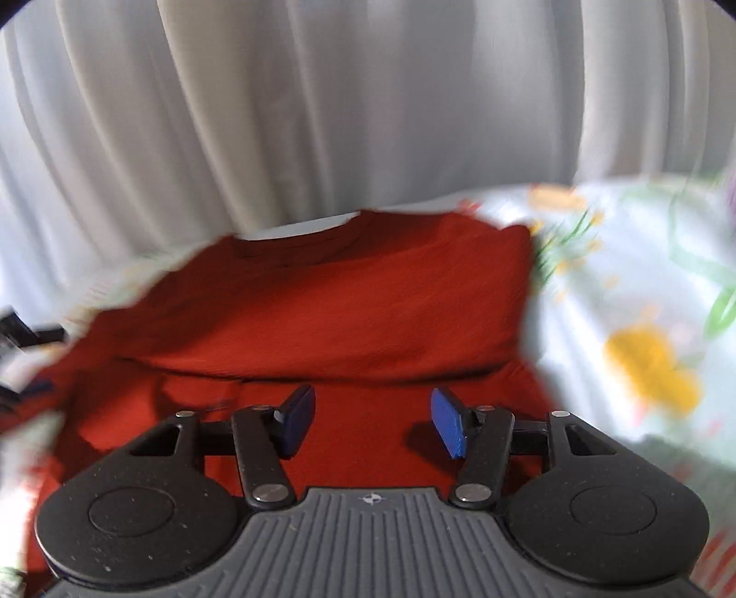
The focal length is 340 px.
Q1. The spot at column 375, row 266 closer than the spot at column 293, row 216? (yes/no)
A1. yes

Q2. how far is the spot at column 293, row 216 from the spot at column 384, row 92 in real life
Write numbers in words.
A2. twenty-one centimetres

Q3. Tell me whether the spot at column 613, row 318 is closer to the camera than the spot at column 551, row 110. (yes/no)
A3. yes

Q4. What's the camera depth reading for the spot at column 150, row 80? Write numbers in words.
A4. twenty-nine centimetres

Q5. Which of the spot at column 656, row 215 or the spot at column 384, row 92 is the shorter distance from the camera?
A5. the spot at column 656, row 215

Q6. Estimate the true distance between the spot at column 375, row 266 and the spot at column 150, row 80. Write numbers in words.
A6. thirty-nine centimetres

